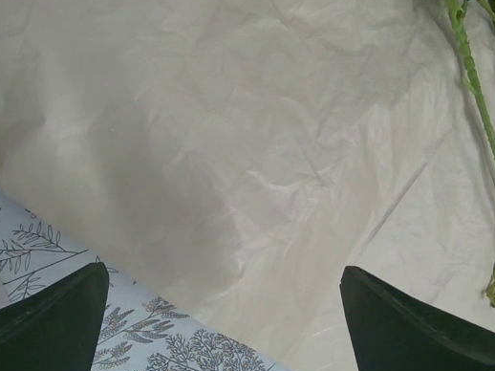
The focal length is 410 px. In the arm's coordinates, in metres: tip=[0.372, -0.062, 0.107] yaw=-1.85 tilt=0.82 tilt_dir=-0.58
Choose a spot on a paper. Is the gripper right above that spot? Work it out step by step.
Paper: pixel (225, 127)
Going straight down, the gripper lands at: (188, 243)
Gap right in the picture ≈ 0.022 m
Gap up in the picture ≈ 0.061 m
Picture right, in the arm's axes = (cos(yaw), sin(yaw)) = (cos(-1.85), sin(-1.85)) = (-0.276, -0.961)
Picture up, in the arm's axes = (-sin(yaw), cos(yaw)) = (0.961, -0.276)
Move = gap right × picture right + gap up × picture up = 0.022 × (-0.276, -0.961) + 0.061 × (0.961, -0.276) = (0.053, -0.038) m
Goal = tip + move = (0.372, -0.062) + (0.053, -0.038) = (0.425, -0.100) m
Length of the move = √(0.053² + (-0.038)²) = 0.065 m
Lined up (within 0.02 m)? 0.065 ≥ 0.02, so no
